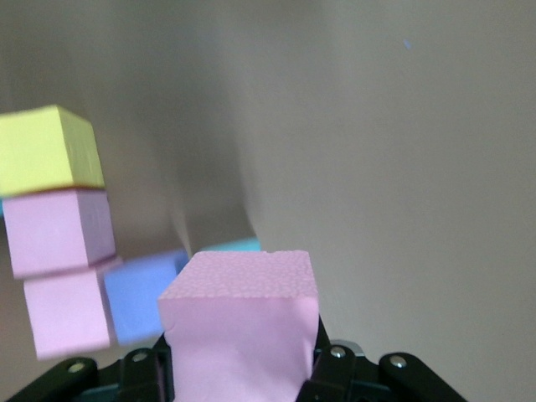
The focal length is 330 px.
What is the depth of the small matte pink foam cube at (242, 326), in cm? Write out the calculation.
Real size ≈ 5.6 cm
Edges: (163, 326), (317, 326)
Size in pixels = 317 − 163 = 154 px
Distance = focal length × real size ÷ size in pixels = 330 × 5.6 ÷ 154 = 12.0 cm
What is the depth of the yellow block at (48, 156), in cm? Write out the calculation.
Real size ≈ 6.7 cm
Edges: (44, 107), (52, 189)
Size in pixels = √((52 − 44)² + (189 − 107)²) = 82 px
Distance = focal length × real size ÷ size in pixels = 330 × 6.7 ÷ 82 = 27.0 cm
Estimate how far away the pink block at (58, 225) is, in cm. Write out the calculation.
Real size ≈ 6.5 cm
Edges: (53, 191), (65, 271)
Size in pixels = √((65 − 53)² + (271 − 191)²) = 81 px
Distance = focal length × real size ÷ size in pixels = 330 × 6.5 ÷ 81 = 26.5 cm
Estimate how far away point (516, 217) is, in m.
0.346
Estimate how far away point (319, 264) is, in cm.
33.4
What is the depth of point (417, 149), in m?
0.340
